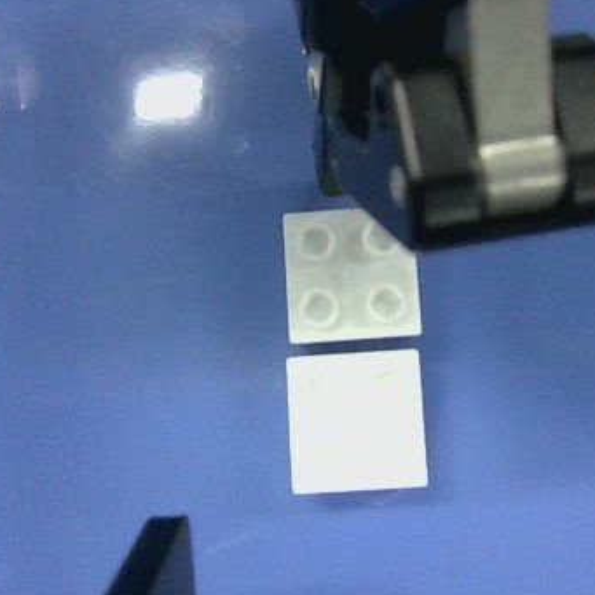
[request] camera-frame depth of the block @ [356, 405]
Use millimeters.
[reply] around 193 millimeters
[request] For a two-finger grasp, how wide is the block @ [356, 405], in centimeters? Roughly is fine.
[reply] around 3 centimeters
